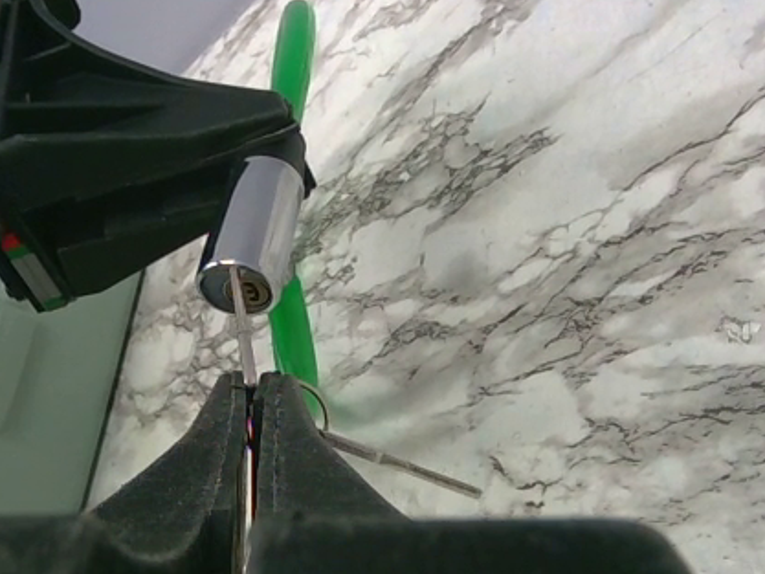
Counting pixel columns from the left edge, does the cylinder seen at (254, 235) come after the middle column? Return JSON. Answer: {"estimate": "no"}
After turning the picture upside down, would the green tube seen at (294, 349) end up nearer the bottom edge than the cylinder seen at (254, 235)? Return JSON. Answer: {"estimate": "no"}
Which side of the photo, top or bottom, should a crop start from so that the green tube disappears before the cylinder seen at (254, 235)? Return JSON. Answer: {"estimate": "bottom"}
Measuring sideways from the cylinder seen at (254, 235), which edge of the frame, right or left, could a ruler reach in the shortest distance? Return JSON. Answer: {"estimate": "left"}
